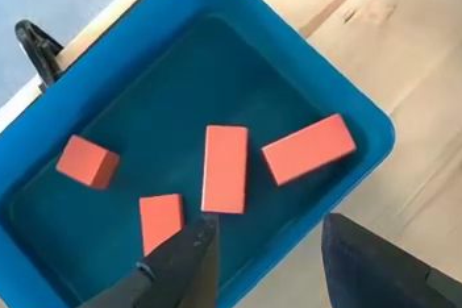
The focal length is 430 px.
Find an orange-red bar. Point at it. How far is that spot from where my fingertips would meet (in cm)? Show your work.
Where the fingertips would meet: at (278, 235), depth ≈ 11.0 cm
Orange-red bar: at (225, 157), depth ≈ 30.1 cm
Forward = object depth − fingertip depth = 30.1 − 11.0 = 19.1 cm
Right of the fingertips ≈ -1.9 cm
Down from the fingertips ≈ -2.1 cm
Straight-line distance = √(forward² + right² + down²) = √(19.1² + (-1.9)² + (-2.1)²) = 19.3 cm
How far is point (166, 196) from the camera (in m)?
0.318
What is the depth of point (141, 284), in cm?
6.8
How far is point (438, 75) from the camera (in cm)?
33.3
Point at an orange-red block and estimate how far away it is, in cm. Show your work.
Position in the image: (321, 142)
Edge pixels: (270, 166), (348, 131)
Span in the image = √((348 − 270)² + (166 − 131)²) = 85 px
Actual span ≈ 6.0 cm
Distance = focal length × actual span / span in the image = 430 × 6.0 / 85 = 30.4 cm
